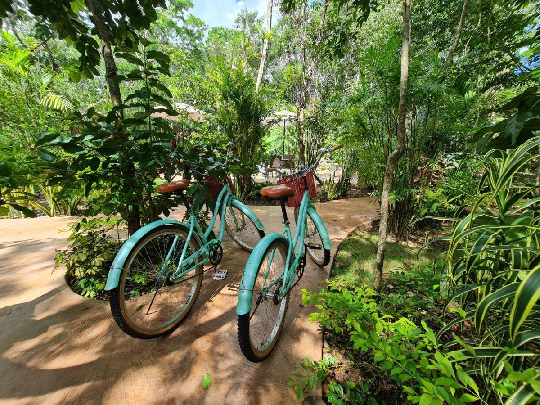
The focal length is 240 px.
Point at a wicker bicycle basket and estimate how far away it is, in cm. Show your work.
Position in the image: (299, 188)
Edges: (286, 203), (311, 172)
Apparent span = √((311 - 286)² + (203 - 172)²) = 40 px
Real span ≈ 30.4 cm
Depth = focal length · real span / apparent span = 240 · 30.4 / 40 = 182.4 cm
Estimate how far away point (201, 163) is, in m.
1.704
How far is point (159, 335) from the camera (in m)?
1.456
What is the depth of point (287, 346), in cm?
145.6
